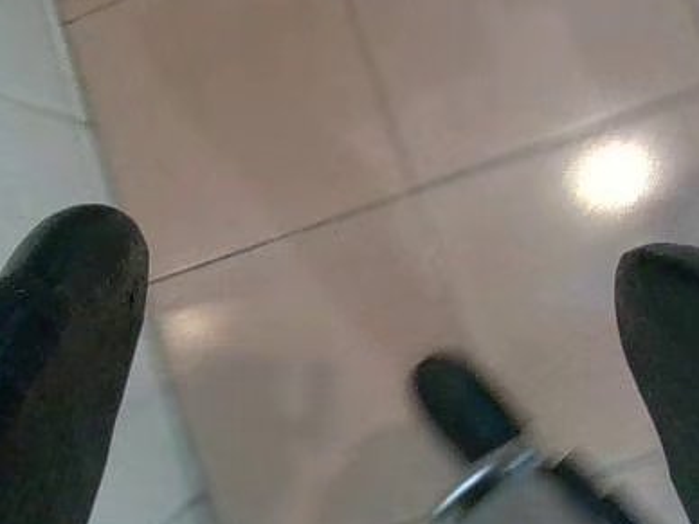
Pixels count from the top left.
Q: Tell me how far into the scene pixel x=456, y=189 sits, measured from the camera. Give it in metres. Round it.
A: 0.66 metres.
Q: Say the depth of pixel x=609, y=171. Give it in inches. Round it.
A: 25 inches.
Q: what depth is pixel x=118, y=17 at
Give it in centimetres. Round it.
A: 73 centimetres.
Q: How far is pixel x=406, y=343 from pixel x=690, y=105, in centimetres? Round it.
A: 32 centimetres.
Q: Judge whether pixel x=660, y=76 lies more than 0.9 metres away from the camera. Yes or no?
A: No.
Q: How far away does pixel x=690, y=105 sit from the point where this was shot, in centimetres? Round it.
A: 62 centimetres.
